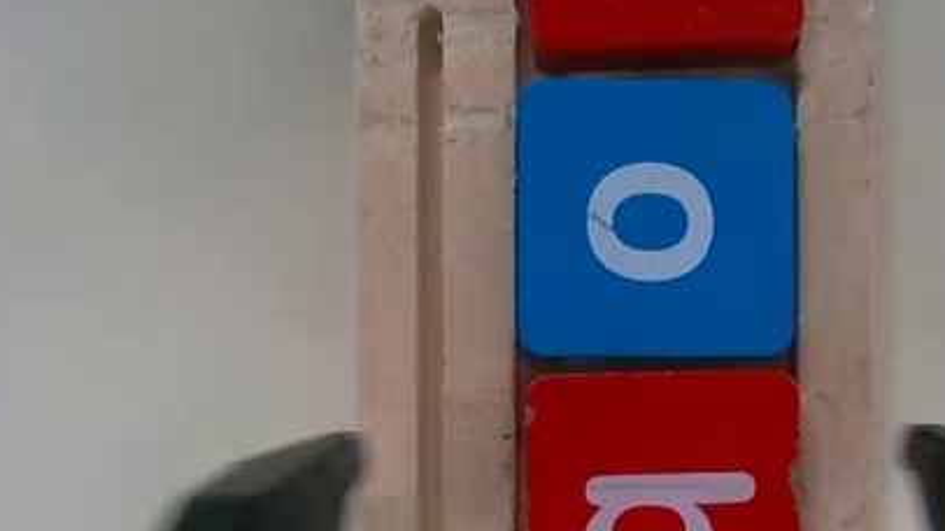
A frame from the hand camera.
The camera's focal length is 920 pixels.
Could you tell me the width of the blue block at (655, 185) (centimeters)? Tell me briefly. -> roughly 3.0 centimetres
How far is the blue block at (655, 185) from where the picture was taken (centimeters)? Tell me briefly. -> Depth: 10.1 centimetres.
